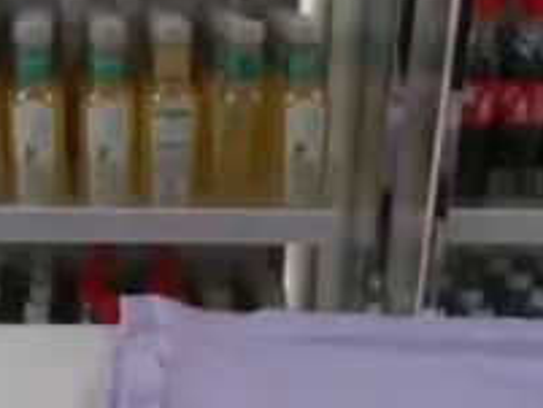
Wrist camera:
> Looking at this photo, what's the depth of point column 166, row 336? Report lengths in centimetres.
44.8 cm
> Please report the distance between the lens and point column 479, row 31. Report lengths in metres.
1.031 m
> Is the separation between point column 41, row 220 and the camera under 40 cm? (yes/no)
no
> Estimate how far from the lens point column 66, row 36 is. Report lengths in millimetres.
980 mm
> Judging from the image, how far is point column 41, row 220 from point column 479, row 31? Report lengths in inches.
20.5 in
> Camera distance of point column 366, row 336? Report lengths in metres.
0.467 m
